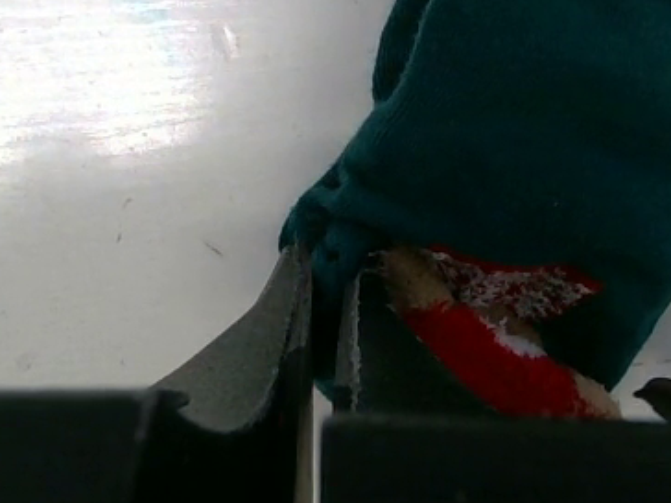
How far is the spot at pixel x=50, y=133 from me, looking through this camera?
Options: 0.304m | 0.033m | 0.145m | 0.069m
0.145m
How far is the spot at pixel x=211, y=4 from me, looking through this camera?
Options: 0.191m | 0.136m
0.136m
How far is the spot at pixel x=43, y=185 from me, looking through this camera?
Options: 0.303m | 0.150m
0.150m
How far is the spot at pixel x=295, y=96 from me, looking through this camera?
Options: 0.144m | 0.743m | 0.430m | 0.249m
0.144m
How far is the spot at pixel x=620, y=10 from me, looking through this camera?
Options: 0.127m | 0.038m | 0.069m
0.127m
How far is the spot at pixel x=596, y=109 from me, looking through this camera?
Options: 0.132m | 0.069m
0.132m
